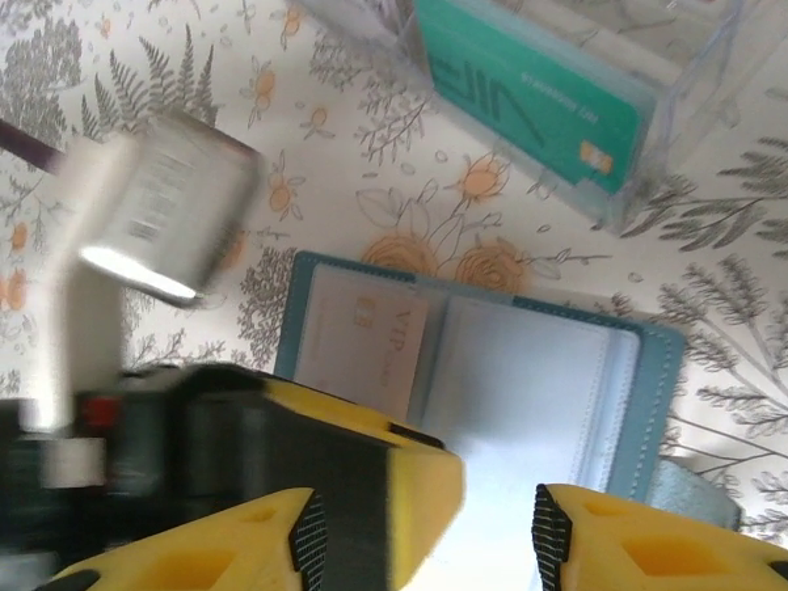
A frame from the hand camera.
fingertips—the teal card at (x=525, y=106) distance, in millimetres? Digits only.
123
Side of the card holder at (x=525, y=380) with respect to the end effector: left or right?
right
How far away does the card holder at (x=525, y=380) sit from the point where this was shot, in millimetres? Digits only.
175
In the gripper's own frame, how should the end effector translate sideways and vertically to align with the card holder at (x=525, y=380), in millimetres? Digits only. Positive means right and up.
(34, -23)
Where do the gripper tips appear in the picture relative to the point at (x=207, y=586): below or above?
above
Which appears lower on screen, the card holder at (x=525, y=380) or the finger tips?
the finger tips
